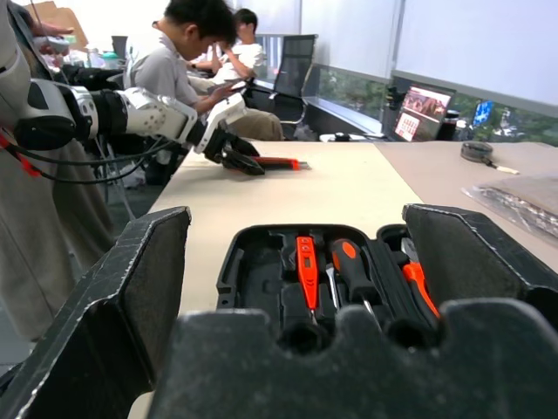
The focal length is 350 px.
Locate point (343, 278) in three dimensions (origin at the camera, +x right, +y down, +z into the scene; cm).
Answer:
(6.2, 6.5, 30.9)

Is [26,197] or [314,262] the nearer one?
[314,262]

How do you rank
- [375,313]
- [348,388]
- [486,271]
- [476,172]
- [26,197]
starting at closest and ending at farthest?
[348,388] → [486,271] → [375,313] → [476,172] → [26,197]

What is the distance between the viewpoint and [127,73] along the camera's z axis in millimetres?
1124

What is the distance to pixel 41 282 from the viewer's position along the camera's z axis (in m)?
0.948

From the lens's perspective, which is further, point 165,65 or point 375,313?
point 165,65

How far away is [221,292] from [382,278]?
0.455 feet

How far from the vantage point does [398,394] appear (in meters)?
0.038

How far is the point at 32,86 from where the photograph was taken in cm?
37.9

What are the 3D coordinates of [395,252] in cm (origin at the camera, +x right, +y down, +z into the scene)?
(11.9, 4.7, 33.9)

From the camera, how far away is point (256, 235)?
37.3 cm

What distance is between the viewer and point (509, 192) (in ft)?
1.539

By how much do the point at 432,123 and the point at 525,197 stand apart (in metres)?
0.625

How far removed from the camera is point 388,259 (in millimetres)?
325

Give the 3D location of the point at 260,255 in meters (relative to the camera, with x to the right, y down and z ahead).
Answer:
(-0.015, 0.052, 0.360)

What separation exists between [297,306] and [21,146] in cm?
35.7

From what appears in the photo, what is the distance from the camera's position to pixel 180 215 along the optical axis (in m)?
0.095

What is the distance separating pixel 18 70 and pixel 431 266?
421mm

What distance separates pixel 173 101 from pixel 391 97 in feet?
3.286

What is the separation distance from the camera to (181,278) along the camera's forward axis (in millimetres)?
91

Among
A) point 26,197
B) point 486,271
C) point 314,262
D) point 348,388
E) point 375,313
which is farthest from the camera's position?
point 26,197

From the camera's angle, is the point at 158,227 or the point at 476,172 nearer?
the point at 158,227

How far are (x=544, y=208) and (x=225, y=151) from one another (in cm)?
44.9
